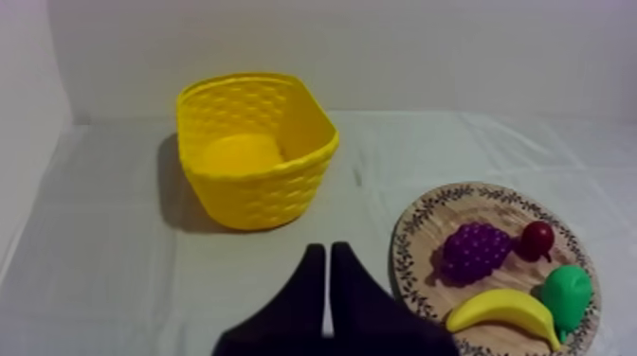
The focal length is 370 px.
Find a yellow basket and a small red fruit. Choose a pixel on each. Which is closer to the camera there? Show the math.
Yellow basket: pixel (233, 105), depth ≈ 57.1 cm
Small red fruit: pixel (538, 238), depth ≈ 43.6 cm
Compare the depths: 43.6 < 57.1
Closer to the camera: small red fruit
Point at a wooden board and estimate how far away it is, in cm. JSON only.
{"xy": [461, 203], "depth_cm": 52.5}
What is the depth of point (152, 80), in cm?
59.5
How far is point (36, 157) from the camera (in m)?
0.47
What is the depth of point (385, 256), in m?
0.45
